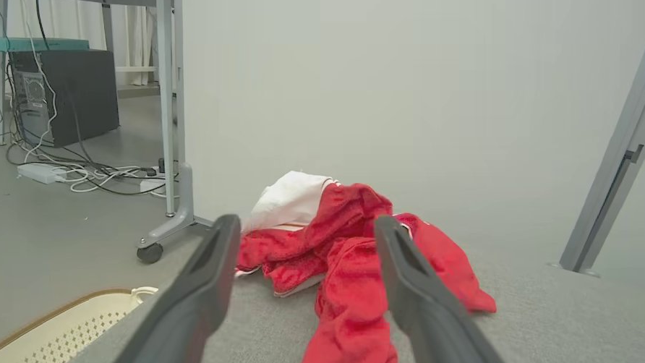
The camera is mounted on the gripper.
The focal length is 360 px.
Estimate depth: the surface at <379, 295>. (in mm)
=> 276 mm
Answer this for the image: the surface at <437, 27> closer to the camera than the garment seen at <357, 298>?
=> no
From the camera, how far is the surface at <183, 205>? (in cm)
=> 109 cm
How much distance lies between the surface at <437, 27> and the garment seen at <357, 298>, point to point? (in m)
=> 0.61 m
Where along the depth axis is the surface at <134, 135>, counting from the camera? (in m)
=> 2.09 m
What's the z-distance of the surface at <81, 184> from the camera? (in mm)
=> 1410 mm
